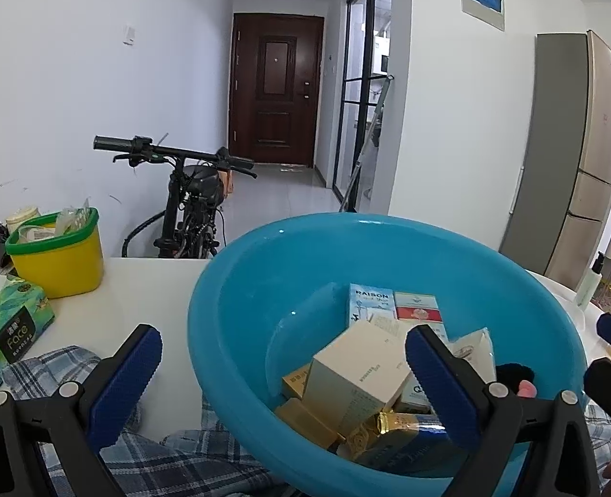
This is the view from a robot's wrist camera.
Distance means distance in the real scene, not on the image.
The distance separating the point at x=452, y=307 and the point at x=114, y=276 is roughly 0.456 metres.
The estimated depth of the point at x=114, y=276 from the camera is 0.353 metres.
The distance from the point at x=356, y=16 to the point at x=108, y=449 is 3.291 metres.
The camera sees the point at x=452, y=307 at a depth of 0.328 metres.
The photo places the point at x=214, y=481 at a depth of 0.137 metres.
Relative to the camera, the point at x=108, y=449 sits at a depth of 0.123 metres.
